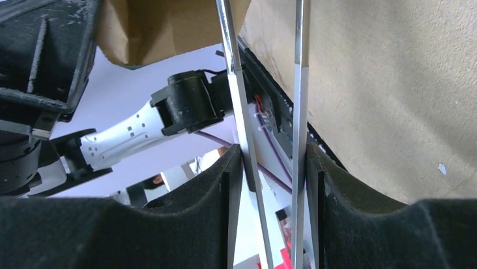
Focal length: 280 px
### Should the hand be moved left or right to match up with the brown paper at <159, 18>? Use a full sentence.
Compared with the jaws, the brown paper at <159, 18> is off to the left.

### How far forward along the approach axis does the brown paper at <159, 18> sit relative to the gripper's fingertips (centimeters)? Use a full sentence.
The fingertips would draw level with the brown paper at <159, 18> after a forward move of 8.4 cm.

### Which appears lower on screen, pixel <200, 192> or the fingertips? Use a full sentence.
In the image, pixel <200, 192> appears lower than the fingertips.

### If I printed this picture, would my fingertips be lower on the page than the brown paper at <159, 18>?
Yes.

